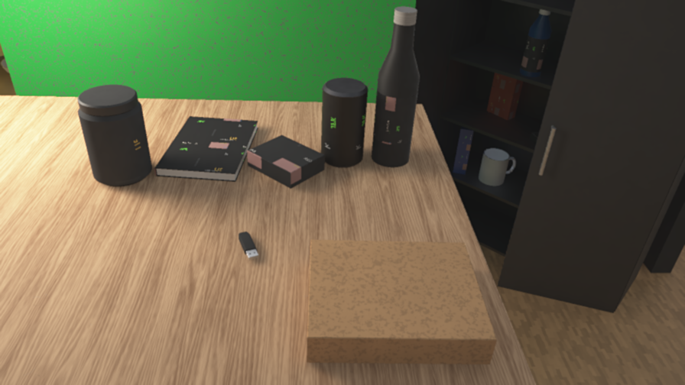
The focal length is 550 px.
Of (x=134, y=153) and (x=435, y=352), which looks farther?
(x=134, y=153)

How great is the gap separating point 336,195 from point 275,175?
94 millimetres

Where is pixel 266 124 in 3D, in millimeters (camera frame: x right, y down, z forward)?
(-131, -118, 944)

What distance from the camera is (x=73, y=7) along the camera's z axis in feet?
3.742

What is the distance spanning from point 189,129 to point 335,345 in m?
0.507

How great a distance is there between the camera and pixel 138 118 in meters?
0.733

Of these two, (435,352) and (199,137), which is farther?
(199,137)

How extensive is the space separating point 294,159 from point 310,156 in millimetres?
25

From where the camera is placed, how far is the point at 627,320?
1.712m

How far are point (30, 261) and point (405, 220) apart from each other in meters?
0.456

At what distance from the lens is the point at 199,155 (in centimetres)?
81.8

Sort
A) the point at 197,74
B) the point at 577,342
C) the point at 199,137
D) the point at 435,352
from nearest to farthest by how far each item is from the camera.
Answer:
the point at 435,352 → the point at 199,137 → the point at 197,74 → the point at 577,342

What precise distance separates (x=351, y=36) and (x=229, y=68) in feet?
0.926

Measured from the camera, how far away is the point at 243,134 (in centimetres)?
88.1

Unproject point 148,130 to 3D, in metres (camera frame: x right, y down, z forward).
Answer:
(-0.321, -0.103, 0.907)

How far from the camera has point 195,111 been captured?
0.974 meters

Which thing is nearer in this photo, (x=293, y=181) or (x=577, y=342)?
(x=293, y=181)

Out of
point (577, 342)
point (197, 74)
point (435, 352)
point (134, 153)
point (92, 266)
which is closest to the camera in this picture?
point (435, 352)

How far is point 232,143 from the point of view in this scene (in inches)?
33.54

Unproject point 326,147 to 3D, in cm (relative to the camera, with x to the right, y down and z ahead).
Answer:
(-2.5, -6.7, 82.3)

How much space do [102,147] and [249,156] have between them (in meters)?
0.200

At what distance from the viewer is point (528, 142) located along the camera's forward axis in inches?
68.68

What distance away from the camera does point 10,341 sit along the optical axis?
533 millimetres
